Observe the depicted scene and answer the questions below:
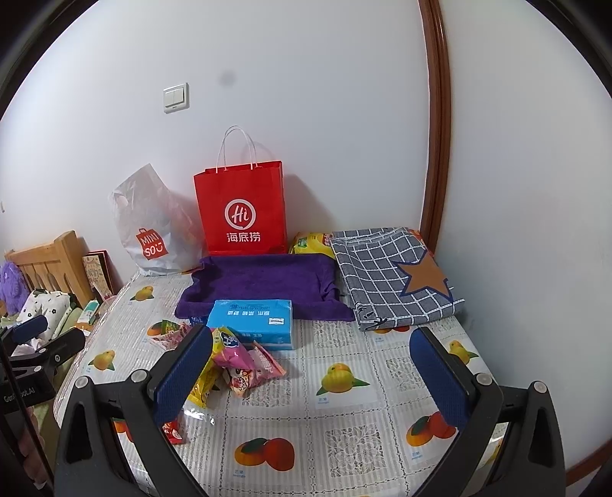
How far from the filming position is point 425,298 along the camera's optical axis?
0.481 metres

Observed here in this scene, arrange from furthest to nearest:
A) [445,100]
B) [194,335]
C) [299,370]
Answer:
[445,100] → [299,370] → [194,335]

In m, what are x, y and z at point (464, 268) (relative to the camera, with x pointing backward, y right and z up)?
(-0.572, 0.441, -0.023)

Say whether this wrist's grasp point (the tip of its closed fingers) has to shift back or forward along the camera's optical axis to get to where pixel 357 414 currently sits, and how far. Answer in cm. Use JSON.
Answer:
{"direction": "forward", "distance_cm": 16.2}

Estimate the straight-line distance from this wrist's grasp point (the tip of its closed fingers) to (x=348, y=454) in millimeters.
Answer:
258

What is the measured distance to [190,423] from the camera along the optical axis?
0.263 metres

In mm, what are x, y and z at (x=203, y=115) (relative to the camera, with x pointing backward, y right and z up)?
(-543, -315, 424)

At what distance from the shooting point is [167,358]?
2.91 inches

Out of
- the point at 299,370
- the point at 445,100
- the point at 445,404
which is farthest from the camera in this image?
the point at 445,100

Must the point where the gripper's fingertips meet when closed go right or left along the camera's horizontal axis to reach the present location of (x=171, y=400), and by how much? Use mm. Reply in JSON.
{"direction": "left", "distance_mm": 52}

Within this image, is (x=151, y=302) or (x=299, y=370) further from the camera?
(x=151, y=302)

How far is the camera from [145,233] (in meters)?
0.531

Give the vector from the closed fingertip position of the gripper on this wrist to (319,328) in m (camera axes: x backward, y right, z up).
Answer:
(-0.327, 0.016, -0.099)

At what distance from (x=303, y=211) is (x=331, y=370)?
48.7 centimetres

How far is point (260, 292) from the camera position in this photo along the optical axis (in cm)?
54.8

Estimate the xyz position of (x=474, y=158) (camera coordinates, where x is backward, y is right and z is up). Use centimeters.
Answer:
(-47.2, 43.3, 26.9)

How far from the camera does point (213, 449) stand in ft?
0.759

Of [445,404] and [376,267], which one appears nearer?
[445,404]

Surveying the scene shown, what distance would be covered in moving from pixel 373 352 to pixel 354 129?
58.4 centimetres

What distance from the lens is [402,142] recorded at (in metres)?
0.620

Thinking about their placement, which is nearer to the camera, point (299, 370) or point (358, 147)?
point (299, 370)

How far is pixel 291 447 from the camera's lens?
24.8cm

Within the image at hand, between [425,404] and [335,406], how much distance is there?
14.7 centimetres

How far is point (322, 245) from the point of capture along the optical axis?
669 millimetres

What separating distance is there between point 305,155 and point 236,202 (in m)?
0.241

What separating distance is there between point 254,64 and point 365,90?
329mm

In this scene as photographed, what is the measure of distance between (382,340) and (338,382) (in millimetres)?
129
